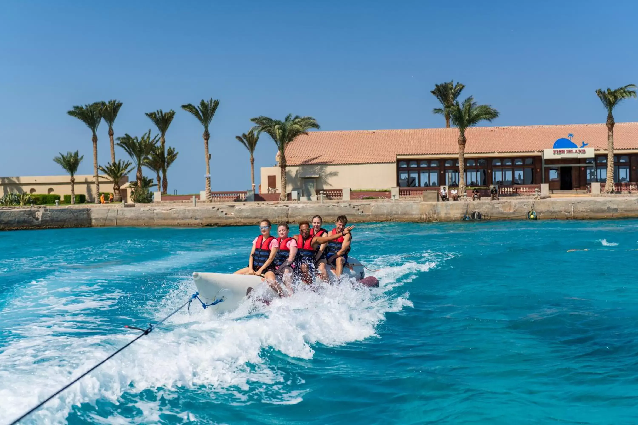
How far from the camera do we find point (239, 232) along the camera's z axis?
2938 cm

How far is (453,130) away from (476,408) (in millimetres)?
42047

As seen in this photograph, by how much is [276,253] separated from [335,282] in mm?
1634

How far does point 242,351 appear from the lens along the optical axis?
7.10m

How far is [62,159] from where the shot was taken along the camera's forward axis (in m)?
47.0

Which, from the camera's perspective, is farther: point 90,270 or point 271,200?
point 271,200

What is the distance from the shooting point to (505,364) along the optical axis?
6719 mm

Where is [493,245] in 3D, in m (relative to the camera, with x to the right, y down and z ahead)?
(6.28, 1.18, 20.20)

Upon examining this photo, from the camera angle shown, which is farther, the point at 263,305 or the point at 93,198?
the point at 93,198

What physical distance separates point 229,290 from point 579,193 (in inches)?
1343

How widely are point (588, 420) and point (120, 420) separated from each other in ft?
14.3

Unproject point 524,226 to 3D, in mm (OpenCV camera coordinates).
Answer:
(10269, 684, 27969)

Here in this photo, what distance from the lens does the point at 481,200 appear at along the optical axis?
3384 centimetres

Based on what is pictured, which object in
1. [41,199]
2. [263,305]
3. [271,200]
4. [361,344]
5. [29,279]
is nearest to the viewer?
[361,344]

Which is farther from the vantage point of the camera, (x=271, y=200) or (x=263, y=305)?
(x=271, y=200)

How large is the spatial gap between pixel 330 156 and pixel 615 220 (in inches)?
807

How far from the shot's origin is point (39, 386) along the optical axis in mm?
5805

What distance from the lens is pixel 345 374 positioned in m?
6.48

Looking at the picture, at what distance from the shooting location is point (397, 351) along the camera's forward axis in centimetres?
732

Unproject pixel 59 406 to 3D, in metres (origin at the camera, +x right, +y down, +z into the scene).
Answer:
(-2.47, 1.85, 5.35)

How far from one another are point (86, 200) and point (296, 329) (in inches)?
1898

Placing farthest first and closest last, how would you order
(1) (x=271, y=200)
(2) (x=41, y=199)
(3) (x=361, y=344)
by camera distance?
(2) (x=41, y=199), (1) (x=271, y=200), (3) (x=361, y=344)

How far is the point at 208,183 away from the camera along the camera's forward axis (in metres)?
41.2
